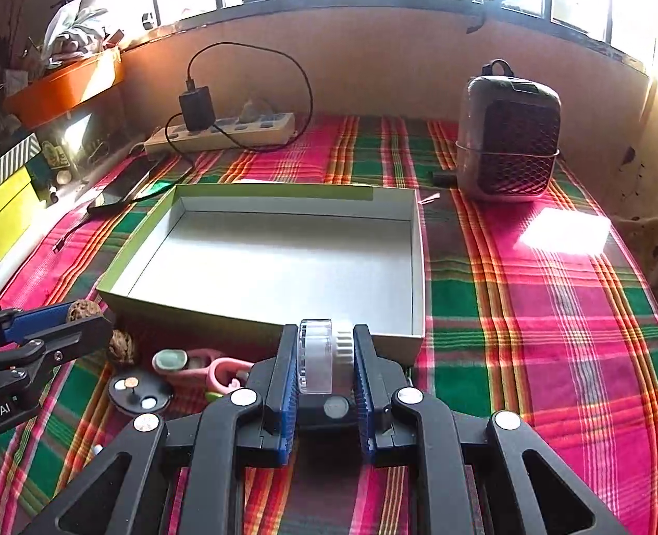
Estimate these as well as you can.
Which one is closer to the lens, the spot at (170, 367) or the spot at (197, 206), in this image? The spot at (170, 367)
Give me the difference in range between the spot at (445, 44) and the spot at (276, 400), the first being farther. 31 centimetres
please estimate depth for the spot at (387, 372) 9 centimetres
How far is the spot at (410, 109) from me, looking through this camera? 48 centimetres
Determine whether the spot at (255, 453) is positioned at a distance of less than 12 centimetres from the camera. Yes
Estimate the distance that separates the spot at (170, 367) and the spot at (255, 453). 14 centimetres
What's the spatial distance between the spot at (276, 400) and the spot at (410, 109)? 52 centimetres
